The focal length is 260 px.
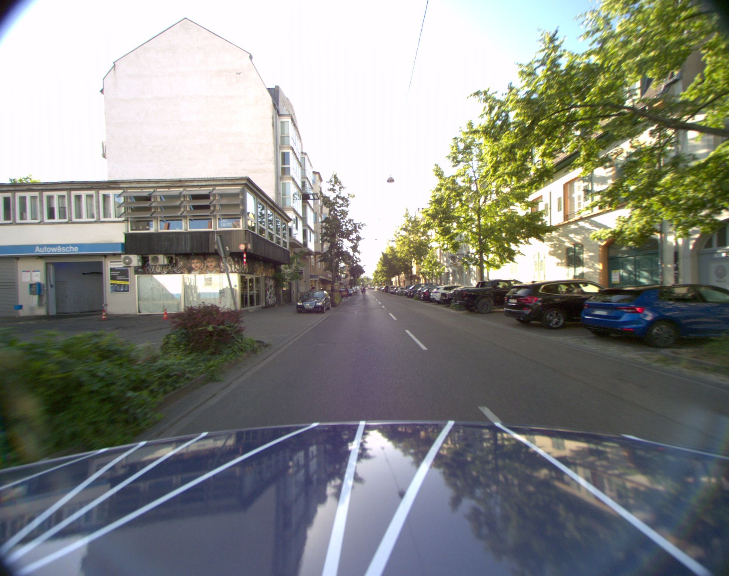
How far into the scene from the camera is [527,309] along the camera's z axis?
29.7 feet

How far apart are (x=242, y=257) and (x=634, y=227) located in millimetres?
16886

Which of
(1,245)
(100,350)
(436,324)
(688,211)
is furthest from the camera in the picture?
(1,245)

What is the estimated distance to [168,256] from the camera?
1447 cm

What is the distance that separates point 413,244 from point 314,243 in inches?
770

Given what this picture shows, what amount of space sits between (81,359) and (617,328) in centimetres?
983

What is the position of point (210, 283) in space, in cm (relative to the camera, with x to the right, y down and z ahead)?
(-924, -28, 1572)

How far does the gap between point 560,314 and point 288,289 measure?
22.0 m

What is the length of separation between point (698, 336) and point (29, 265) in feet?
89.4

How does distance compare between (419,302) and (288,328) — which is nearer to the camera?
(288,328)

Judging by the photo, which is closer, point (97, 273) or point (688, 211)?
point (688, 211)

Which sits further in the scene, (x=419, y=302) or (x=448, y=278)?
(x=448, y=278)

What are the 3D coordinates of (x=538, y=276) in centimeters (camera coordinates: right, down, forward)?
(1252, -82, 1902)

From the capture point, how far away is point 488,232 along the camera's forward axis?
17173 millimetres

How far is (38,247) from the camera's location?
13578mm

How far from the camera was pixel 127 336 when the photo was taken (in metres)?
8.70

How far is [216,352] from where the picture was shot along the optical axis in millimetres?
5374

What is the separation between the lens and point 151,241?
13.7m

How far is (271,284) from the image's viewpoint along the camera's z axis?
20.1 m

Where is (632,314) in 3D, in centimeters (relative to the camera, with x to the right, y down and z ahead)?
(622, 62, 612)

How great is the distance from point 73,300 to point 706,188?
93.8ft

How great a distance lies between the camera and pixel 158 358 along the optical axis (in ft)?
15.5

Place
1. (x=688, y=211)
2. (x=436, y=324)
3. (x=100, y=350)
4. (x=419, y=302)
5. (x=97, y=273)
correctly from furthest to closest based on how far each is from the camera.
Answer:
(x=419, y=302), (x=97, y=273), (x=436, y=324), (x=688, y=211), (x=100, y=350)
